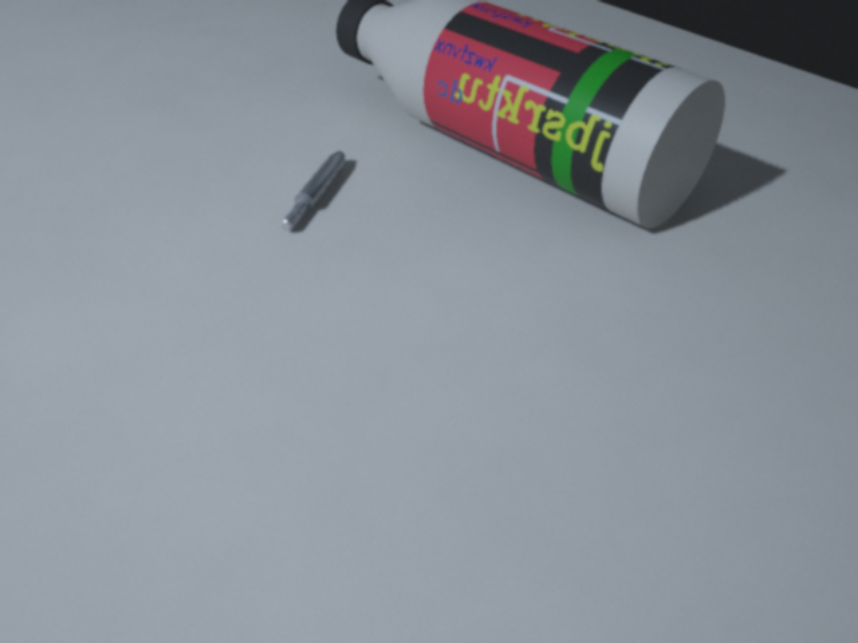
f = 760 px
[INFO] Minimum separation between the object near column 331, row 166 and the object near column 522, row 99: 0.041 m
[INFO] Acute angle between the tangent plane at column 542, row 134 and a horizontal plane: 89°
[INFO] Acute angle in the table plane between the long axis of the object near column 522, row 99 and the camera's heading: 50°
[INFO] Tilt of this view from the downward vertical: 52°
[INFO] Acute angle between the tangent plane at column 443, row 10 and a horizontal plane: 25°
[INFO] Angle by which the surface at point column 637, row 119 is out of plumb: 37°
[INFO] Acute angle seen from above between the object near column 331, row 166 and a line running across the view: 76°
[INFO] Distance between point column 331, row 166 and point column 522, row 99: 0.078 m
